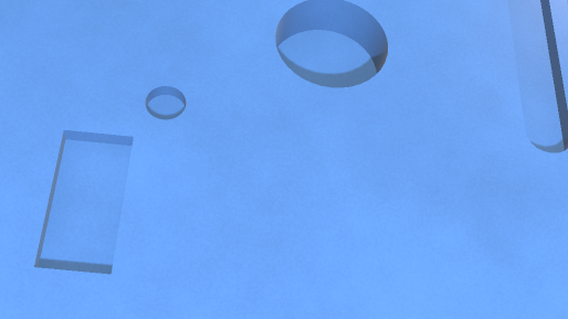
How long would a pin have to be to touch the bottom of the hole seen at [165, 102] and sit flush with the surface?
0.5 cm.
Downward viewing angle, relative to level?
59°.
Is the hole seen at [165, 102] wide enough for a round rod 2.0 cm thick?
Nope.
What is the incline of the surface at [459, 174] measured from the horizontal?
0°.
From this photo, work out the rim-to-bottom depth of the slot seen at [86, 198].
0.5 cm.
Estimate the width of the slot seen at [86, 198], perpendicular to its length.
2.0 cm.
